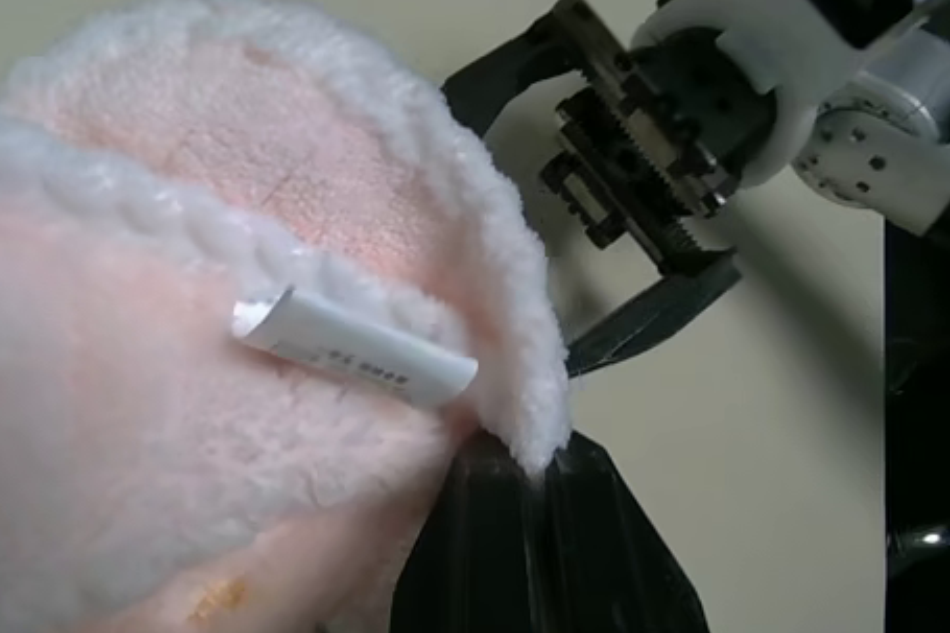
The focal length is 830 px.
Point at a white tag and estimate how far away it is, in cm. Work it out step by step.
Pixel: (299, 326)
Edge pixels: (237, 305), (465, 386)
Apparent size = √((465 − 237)² + (386 − 305)²) = 242 px
True size ≈ 3.4 cm
Depth = focal length × true size / apparent size = 830 × 3.4 / 242 = 11.7 cm
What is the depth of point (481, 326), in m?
0.120
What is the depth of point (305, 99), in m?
0.116
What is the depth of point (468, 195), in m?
0.120
